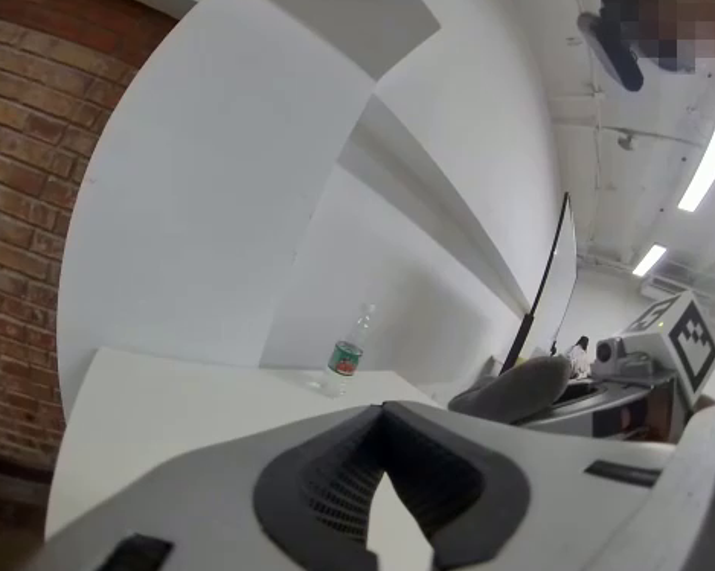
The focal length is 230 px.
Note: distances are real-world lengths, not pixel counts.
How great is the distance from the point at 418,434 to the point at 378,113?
757mm

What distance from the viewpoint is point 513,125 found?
1.087 m

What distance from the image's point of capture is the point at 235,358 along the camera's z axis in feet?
1.420

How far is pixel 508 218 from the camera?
1.259 m

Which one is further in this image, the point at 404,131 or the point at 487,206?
the point at 487,206

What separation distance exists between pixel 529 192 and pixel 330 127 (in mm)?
1748

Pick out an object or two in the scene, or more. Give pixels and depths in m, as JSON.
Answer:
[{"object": "bottle", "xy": [346, 350], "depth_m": 0.476}]

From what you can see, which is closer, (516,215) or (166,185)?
(166,185)

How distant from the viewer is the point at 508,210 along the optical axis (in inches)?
48.79

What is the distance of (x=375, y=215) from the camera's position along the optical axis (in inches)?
30.84

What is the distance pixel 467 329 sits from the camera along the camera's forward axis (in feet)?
4.864

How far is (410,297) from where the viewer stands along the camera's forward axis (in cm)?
101.3

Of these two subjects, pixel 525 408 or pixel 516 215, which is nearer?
pixel 525 408

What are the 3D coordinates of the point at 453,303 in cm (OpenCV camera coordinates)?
(55.9, 10.5, 126.7)

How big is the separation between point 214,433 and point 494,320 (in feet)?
6.884

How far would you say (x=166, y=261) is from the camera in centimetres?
32.0

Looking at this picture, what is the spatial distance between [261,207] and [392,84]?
1.847 feet

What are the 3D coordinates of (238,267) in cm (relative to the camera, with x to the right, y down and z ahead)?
(-22.1, -3.5, 40.0)
